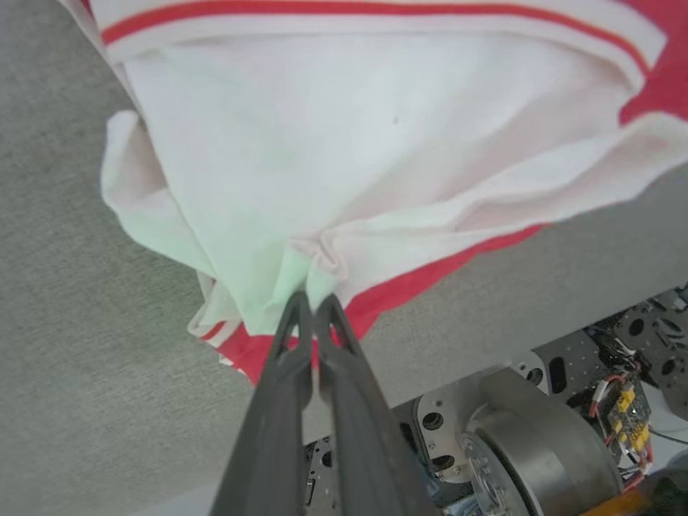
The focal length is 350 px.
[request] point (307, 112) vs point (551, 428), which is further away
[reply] point (551, 428)
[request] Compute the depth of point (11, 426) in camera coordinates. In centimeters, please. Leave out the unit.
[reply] 14.2
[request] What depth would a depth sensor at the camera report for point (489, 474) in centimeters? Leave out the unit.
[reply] 38.9
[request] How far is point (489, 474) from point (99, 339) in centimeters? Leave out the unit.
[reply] 40.9
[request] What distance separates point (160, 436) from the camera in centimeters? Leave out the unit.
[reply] 16.1
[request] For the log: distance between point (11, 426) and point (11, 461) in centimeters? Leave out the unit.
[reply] 2.2
